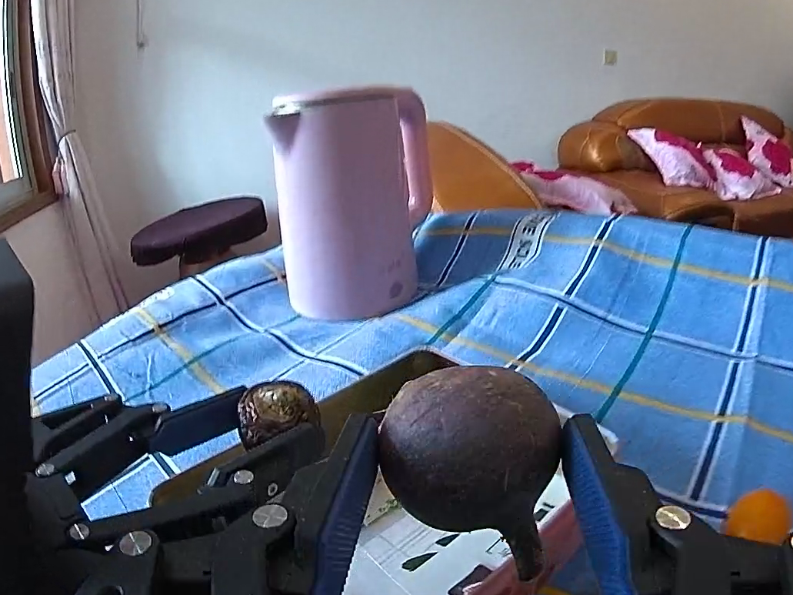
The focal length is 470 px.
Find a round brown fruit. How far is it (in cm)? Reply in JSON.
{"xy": [470, 458], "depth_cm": 10.4}
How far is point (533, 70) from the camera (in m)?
2.330
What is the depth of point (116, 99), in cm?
163.6
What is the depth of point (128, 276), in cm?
173.6
